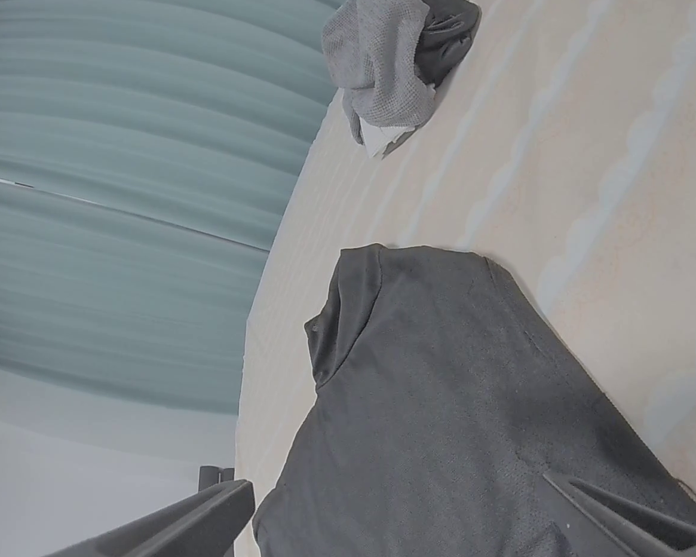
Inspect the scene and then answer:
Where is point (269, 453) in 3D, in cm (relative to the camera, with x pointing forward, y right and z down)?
(54.7, -16.5, 33.9)

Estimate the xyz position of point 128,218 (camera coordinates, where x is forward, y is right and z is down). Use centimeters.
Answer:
(148.8, -116.1, -34.7)

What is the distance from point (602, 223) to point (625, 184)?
2.2 cm

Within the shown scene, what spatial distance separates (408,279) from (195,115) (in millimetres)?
1525

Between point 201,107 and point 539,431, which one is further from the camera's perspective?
point 201,107

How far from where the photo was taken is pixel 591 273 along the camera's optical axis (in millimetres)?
112

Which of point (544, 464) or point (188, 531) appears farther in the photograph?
point (544, 464)

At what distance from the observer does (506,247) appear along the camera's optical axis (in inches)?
6.46

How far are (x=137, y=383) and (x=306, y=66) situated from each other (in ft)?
7.701

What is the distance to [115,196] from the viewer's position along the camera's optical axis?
1407 mm

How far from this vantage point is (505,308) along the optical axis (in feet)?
0.469

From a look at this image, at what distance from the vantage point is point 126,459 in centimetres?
181.0

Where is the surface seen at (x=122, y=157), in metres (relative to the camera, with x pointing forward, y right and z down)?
(1.317, -1.091, -0.611)

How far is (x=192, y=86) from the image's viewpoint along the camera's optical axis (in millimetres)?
1241

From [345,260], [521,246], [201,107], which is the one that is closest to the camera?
[521,246]

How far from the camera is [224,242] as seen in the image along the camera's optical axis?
65.89 inches

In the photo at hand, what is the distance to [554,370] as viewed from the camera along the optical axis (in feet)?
0.368

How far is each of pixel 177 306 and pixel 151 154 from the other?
912 mm

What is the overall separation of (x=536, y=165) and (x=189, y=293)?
197.4cm

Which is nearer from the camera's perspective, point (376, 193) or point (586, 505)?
point (586, 505)

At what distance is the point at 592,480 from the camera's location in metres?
0.078

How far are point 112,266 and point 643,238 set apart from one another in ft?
6.945

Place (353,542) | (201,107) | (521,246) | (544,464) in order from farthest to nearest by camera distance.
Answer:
(201,107), (353,542), (521,246), (544,464)
